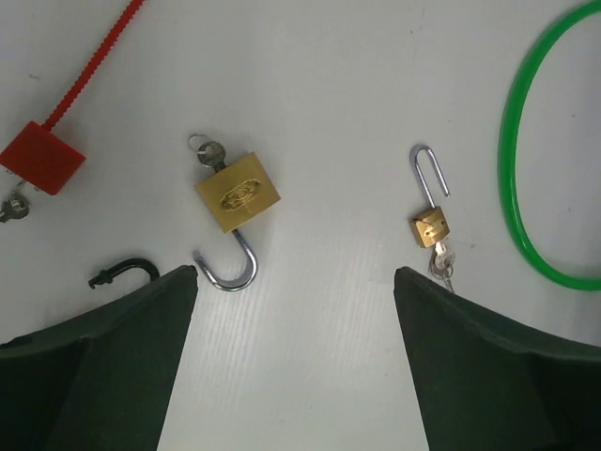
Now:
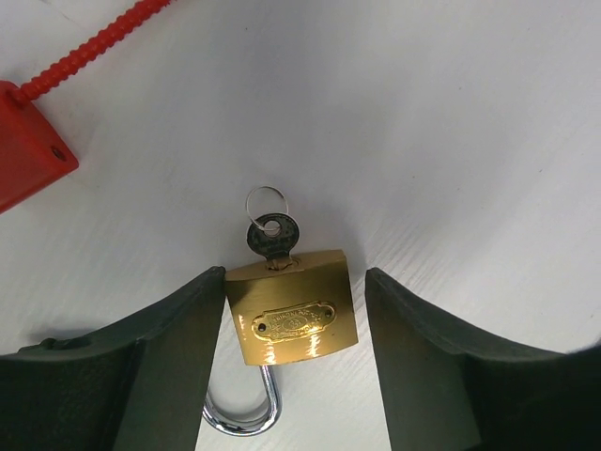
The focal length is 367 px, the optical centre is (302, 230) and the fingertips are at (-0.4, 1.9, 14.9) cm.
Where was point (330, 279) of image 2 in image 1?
[250, 166]
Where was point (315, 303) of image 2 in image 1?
[248, 180]
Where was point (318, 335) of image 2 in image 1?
[256, 198]
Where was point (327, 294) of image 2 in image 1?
[252, 174]
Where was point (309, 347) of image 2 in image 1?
[254, 206]
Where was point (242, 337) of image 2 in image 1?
[216, 215]
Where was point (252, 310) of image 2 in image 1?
[216, 196]
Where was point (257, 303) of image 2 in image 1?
[217, 190]
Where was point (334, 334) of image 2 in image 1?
[264, 194]
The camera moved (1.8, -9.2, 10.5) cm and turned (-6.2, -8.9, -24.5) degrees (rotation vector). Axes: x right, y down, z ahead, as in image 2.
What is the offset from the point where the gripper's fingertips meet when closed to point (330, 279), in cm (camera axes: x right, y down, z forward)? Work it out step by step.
Same point in image 1: (250, 166)
Lens distortion: small
Corrected for the turn = (250, 166) rotated by (6.2, 8.9, 24.5) degrees = (345, 121)
Shift in y = 121 - 279 = -158 px
Pixels from centre = 121 - 230 = -109 px
Depth = (focal length * move down - pixels from centre * move ahead) / shift = (367 * (-9.2) - (-109) * 10.5) / (-158) = (-3376.4 - (-1144.5)) / (-158) = -2231.9 / (-158) = 14.1 cm
Right of the camera = (x - centre x) * depth / focal length = (330 - 302) * 14.1 / 367 = 1.1 cm
Down from the camera = (y - centre y) * depth / focal length = (279 - 230) * 14.1 / 367 = 1.9 cm
Offset = (right, down, depth) - fingertips = (1.1, 1.9, 14.1) - (-0.4, 1.9, 14.9) = (1.5, 0.0, -0.8) cm
Would closing now pinch that exact spot? yes
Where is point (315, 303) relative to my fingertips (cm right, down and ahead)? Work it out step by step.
Same point in image 1: (248, 180)
Lens distortion: small
Corrected for the turn = (248, 180) rotated by (6.2, 8.9, 24.5) degrees = (338, 134)
Shift in y = 134 - 303 = -169 px
Pixels from centre = 134 - 230 = -96 px
Depth = (focal length * move down - pixels from centre * move ahead) / shift = (367 * (-9.2) - (-96) * 10.5) / (-169) = (-3376.4 - (-1008)) / (-169) = -2368.4 / (-169) = 14.0 cm
Right of the camera = (x - centre x) * depth / focal length = (315 - 302) * 14.0 / 367 = 0.5 cm
Down from the camera = (y - centre y) * depth / focal length = (303 - 230) * 14.0 / 367 = 2.8 cm
Offset = (right, down, depth) - fingertips = (0.5, 2.8, 14.0) - (-0.4, 1.9, 14.9) = (0.9, 0.9, -0.9) cm
Would closing now pinch that exact spot? yes
